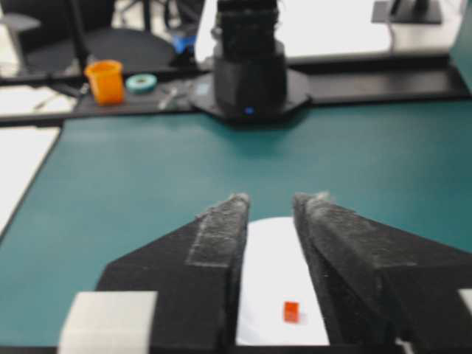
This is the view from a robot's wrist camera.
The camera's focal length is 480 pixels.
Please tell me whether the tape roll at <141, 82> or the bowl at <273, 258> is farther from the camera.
the tape roll
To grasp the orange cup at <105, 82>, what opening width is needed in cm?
5.5 cm
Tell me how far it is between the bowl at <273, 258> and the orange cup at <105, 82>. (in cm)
47.3 cm
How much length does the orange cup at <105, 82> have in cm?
8.0 cm
